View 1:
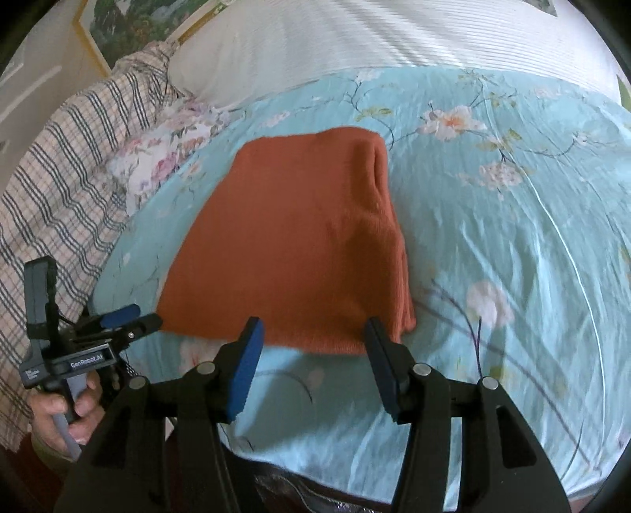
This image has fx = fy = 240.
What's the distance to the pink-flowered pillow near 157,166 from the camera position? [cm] 55.8 cm
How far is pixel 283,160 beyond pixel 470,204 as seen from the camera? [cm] 13.1 cm
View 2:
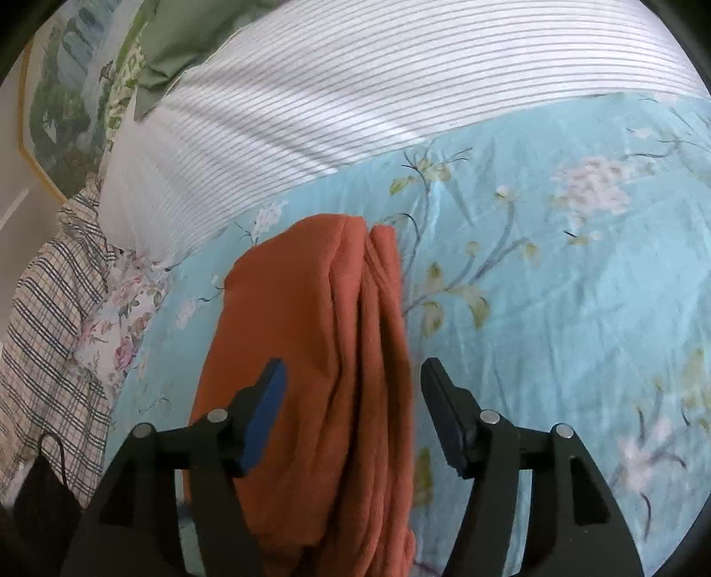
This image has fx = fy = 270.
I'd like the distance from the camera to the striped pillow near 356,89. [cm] 24.9 cm
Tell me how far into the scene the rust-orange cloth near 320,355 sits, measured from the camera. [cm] 13.4 cm
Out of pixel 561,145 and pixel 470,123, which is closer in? pixel 561,145
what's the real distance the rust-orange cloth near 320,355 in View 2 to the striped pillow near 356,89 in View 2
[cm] 28.9 cm
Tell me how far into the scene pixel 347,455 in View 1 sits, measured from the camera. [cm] 10.2 cm
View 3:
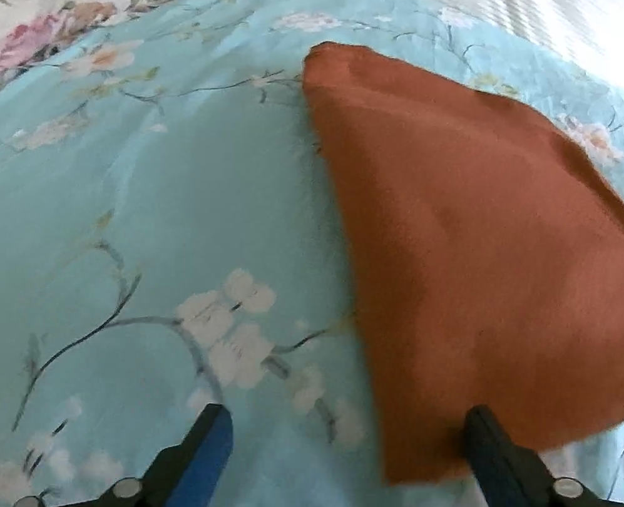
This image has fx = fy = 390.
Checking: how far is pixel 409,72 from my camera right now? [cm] 29.3 cm
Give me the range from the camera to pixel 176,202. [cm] 20.7 cm
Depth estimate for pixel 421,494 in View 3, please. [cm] 11.7 cm
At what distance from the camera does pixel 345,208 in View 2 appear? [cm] 28.8 cm
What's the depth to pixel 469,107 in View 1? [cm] 25.9 cm
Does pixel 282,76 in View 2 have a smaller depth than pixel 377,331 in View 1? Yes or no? no
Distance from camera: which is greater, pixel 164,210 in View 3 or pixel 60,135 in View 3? pixel 60,135 in View 3
